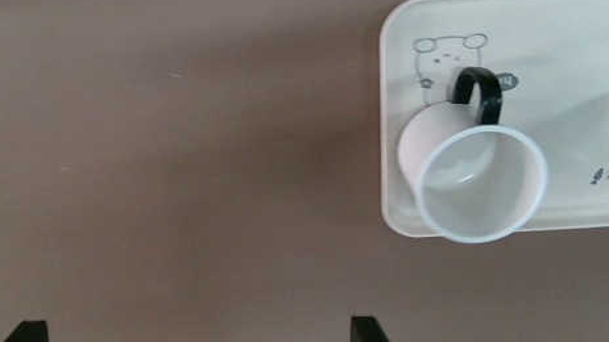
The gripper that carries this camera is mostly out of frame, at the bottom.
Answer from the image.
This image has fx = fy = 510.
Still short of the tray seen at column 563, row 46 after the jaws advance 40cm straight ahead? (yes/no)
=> no
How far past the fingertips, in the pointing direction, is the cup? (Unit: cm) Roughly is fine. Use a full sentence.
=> Only counting the approach direction, the cup is forward of the fingertip plane by 30cm.
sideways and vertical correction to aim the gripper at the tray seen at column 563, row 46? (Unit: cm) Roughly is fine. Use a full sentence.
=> Before approaching the tray seen at column 563, row 46, the arm must first move 28cm to the right and 11cm up.
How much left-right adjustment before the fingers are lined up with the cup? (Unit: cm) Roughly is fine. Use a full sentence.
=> The sideways correction needed to align the end effector with the cup is 23cm to the right.
